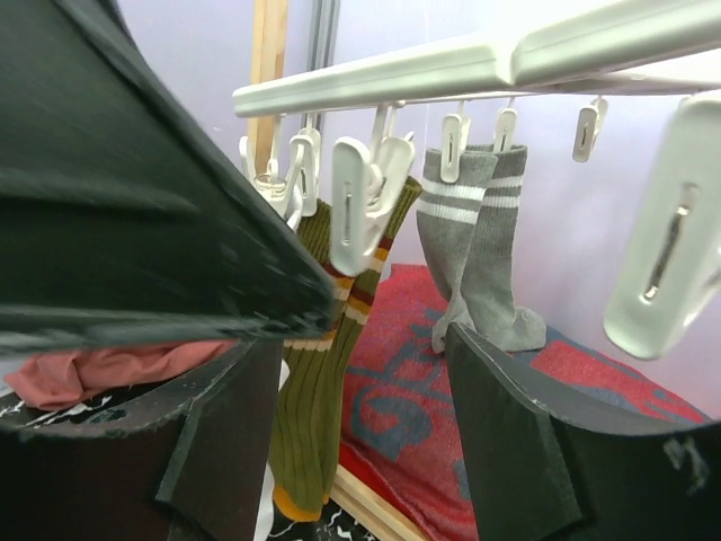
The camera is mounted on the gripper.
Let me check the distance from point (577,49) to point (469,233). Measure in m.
The distance is about 0.27 meters.
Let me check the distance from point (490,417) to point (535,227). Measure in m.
The distance is about 0.58 meters.
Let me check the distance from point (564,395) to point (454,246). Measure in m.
The distance is about 0.29 meters.
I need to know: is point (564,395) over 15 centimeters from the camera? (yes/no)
No.
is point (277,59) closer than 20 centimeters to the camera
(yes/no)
No.
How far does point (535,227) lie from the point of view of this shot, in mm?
629 millimeters from the camera.
